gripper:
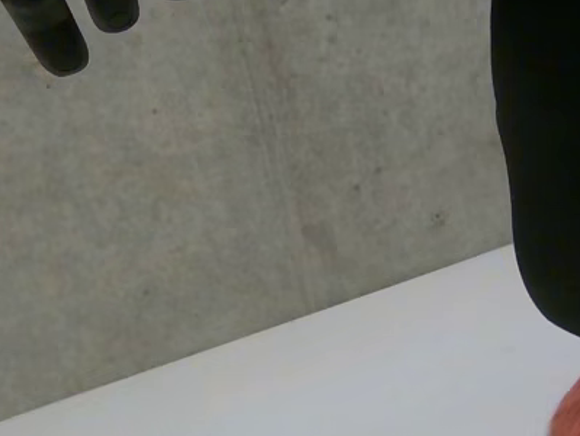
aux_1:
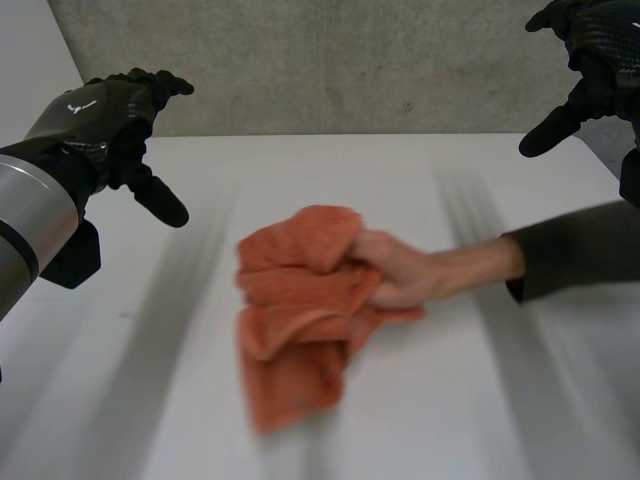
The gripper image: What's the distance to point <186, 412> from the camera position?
0.618 m
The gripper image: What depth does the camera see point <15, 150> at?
0.653 m
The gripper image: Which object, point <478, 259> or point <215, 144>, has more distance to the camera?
point <478, 259>
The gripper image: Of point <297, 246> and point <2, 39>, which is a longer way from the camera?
point <297, 246>
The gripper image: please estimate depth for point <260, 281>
0.764 m
